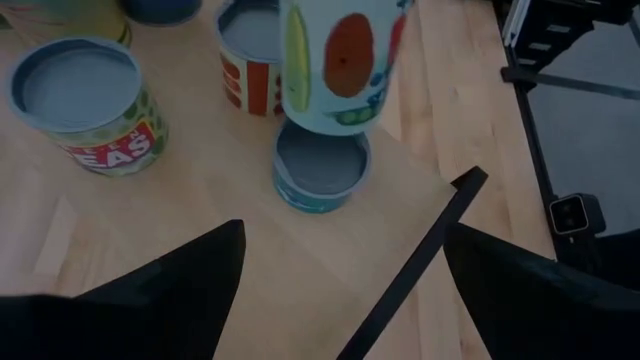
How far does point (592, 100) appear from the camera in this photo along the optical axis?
5.727ft

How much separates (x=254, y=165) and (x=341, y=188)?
0.064 meters

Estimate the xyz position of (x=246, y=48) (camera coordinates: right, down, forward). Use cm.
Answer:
(-4.6, -8.2, 19.6)

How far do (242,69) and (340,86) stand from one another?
0.246 ft

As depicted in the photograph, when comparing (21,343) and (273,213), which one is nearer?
(21,343)

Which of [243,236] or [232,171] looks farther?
[232,171]

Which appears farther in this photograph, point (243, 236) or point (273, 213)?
point (273, 213)

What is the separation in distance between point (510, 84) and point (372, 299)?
47.0cm

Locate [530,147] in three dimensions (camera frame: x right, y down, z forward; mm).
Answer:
(305, -52, 470)

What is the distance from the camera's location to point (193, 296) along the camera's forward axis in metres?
0.071

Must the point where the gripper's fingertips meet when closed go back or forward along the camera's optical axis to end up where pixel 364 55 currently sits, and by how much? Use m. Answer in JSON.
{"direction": "forward", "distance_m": 0.030}

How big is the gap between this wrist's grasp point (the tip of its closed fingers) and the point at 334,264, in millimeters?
103

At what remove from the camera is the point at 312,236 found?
0.211 metres

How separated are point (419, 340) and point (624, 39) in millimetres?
2657

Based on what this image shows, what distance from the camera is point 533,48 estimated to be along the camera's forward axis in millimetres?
661

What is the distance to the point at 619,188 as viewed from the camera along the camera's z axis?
1541 mm

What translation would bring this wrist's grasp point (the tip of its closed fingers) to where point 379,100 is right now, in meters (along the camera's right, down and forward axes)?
(0.019, -0.062, 0.057)

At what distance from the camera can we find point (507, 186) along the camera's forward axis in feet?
1.432

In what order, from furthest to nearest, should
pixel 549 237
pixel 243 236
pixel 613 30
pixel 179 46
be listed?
pixel 613 30, pixel 549 237, pixel 179 46, pixel 243 236

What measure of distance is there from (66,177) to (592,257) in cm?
51.8

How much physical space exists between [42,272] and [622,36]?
291.8 cm

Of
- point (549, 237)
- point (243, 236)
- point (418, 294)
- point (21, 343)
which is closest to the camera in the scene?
point (21, 343)

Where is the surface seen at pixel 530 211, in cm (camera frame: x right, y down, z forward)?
(27.7, 3.7, 42.8)

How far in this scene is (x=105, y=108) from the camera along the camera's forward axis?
16.4cm

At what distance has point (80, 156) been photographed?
0.178m

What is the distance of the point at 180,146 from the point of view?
21.8cm

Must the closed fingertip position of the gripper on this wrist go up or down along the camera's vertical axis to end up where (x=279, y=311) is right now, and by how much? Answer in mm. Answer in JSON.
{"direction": "down", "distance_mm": 56}
